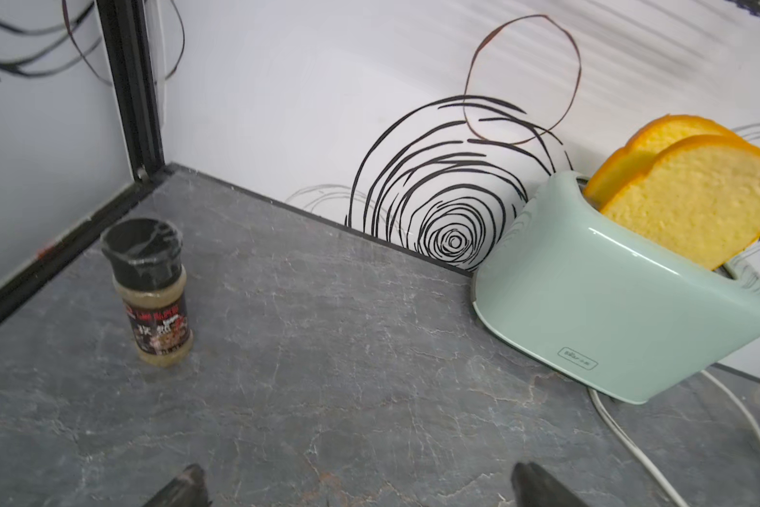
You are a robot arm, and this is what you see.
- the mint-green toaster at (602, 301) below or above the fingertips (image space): Above.
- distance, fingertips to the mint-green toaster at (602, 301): 28.8 centimetres.
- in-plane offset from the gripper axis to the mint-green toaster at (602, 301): Right by 21.3 centimetres, then down by 4.7 centimetres.
